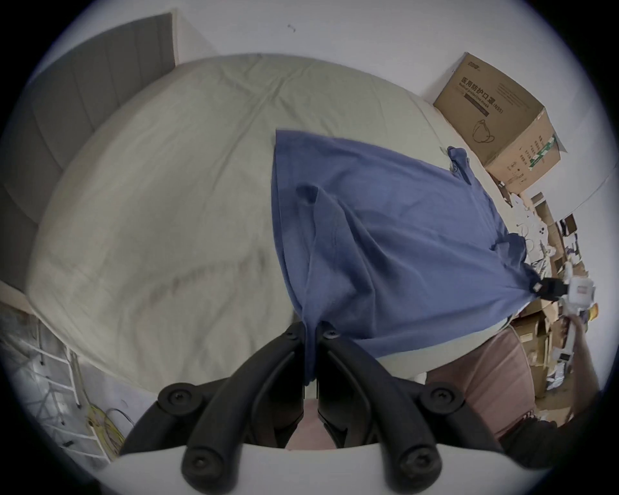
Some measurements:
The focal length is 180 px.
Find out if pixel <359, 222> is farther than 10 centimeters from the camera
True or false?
true
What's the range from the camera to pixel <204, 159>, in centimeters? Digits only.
21.1
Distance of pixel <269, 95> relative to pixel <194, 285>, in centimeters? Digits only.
41.4
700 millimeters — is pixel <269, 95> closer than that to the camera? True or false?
true
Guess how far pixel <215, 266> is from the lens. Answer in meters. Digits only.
0.164
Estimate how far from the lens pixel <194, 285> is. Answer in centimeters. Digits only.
15.2
